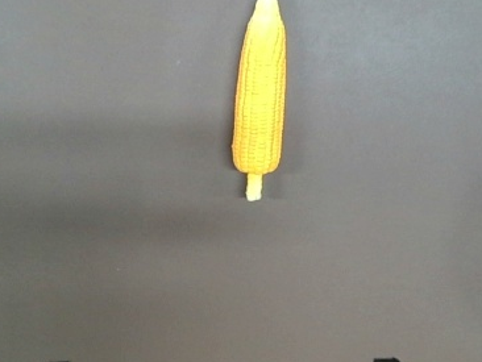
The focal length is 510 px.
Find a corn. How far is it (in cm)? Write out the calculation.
Pixel: (262, 94)
Endpoints: (234, 92), (284, 95)
Apparent size = √((284 − 234)² + (95 − 92)²) = 50 px
Physical size ≈ 4.9 cm
Depth = focal length × physical size / apparent size = 510 × 4.9 / 50 = 50.0 cm
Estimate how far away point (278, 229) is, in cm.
55.9
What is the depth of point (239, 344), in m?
0.589
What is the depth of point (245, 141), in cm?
50.4
